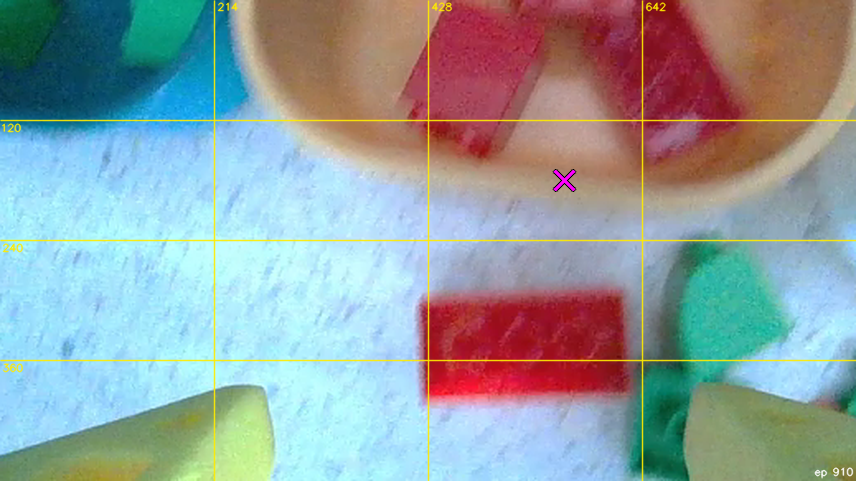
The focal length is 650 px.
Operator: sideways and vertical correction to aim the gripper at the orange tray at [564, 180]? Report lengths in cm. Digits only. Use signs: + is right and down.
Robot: 2.2, -0.2
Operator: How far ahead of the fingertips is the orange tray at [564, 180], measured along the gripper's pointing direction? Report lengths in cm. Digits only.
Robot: 7.3
